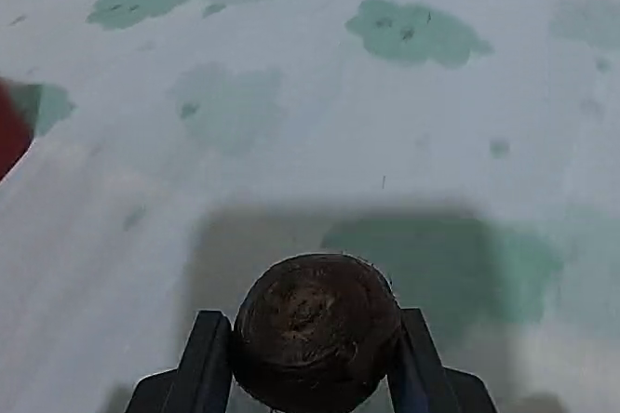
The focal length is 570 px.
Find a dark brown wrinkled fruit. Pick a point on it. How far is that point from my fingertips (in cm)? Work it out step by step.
Where the fingertips would meet: pixel (312, 339), depth ≈ 12.9 cm
Dark brown wrinkled fruit: pixel (318, 323), depth ≈ 10.7 cm
Ahead = object depth − fingertip depth = 10.7 − 12.9 = -2.2 cm
Right of the fingertips ≈ 0.1 cm
Down from the fingertips ≈ -1.0 cm
Total distance = √(ahead² + right² + down²) = √((-2.2)² + 0.1² + (-1.0)²) = 2.4 cm
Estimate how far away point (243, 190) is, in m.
0.193
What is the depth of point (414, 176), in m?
0.185
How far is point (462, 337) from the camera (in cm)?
14.3
